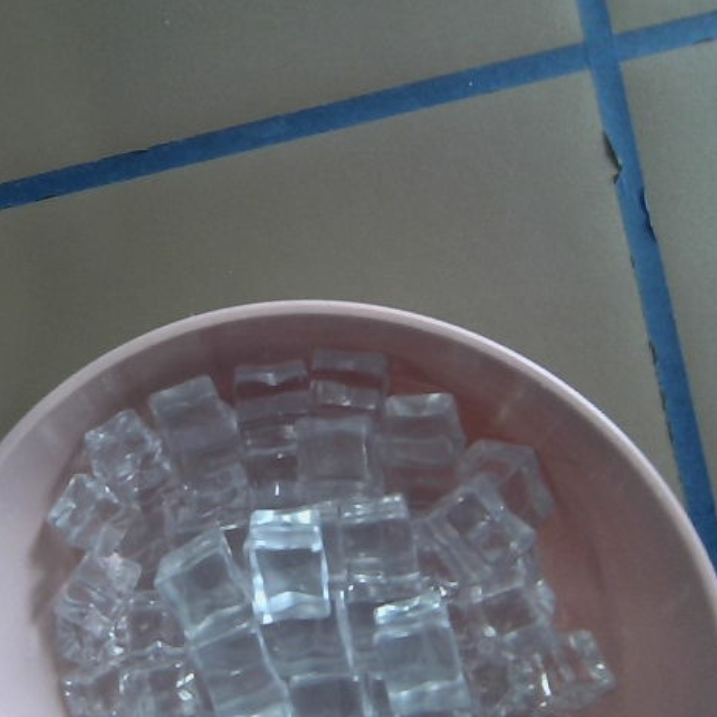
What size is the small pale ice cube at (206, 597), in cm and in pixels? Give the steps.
Real size ≈ 2.8 cm
Edges: (182, 546), (222, 630)
Size in the image = √((222 − 182)² + (630 − 546)²) = 93 px
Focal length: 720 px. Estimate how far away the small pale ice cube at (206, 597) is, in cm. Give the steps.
Depth = focal length × real size ÷ size in the image = 720 × 2.8 ÷ 93 = 21.7 cm
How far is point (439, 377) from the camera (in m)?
0.214
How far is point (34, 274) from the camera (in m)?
0.280
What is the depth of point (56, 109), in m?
0.277
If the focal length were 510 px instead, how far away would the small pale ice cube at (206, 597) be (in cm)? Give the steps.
Depth = focal length × real size ÷ size in the image = 510 × 2.8 ÷ 93 = 15.4 cm
